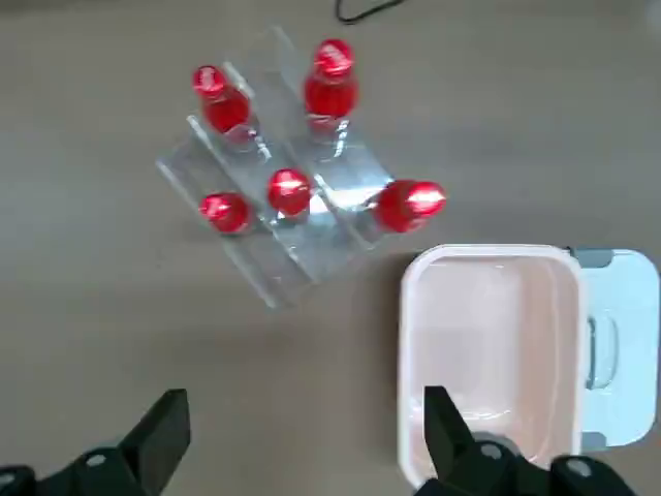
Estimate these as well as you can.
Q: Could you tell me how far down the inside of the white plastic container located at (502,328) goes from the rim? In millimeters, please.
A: 138 millimeters
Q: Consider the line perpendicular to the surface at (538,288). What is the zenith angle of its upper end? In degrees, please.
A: 89 deg
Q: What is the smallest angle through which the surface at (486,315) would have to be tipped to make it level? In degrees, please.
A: 1 deg
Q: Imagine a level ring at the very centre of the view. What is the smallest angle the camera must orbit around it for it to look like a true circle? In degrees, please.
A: 3 deg
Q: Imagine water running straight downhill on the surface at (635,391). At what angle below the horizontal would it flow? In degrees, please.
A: 2 deg
